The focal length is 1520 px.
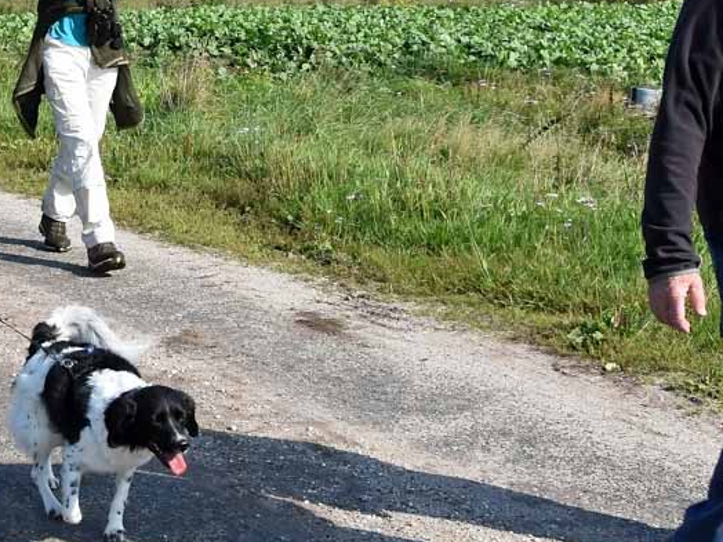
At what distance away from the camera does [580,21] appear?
73.9 ft

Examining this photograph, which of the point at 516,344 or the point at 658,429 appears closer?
the point at 658,429

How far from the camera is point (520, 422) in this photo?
585 cm

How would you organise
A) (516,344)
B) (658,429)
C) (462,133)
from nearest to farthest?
(658,429) < (516,344) < (462,133)

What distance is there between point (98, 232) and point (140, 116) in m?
0.81

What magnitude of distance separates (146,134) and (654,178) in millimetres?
7949

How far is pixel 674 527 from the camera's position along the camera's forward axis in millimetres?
4921

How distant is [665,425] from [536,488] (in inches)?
36.2

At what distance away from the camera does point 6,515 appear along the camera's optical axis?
187 inches

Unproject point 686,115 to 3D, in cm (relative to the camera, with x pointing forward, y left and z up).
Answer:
(380, -78, 38)

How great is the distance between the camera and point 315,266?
326 inches

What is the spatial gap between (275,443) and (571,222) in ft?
11.2

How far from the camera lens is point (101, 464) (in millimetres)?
4556

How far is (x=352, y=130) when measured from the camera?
37.3ft

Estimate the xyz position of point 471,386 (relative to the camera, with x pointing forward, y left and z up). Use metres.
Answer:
(6.27, -0.43, -0.46)

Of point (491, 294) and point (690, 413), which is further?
point (491, 294)

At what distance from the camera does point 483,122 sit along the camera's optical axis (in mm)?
13119

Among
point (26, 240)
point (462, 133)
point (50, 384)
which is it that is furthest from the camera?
point (462, 133)

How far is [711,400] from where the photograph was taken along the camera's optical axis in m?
6.18

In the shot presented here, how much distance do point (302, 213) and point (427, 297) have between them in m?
1.65

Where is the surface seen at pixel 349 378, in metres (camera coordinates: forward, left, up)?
(6.31, 0.05, -0.44)

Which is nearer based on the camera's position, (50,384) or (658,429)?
(50,384)

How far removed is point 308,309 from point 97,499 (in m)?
2.59
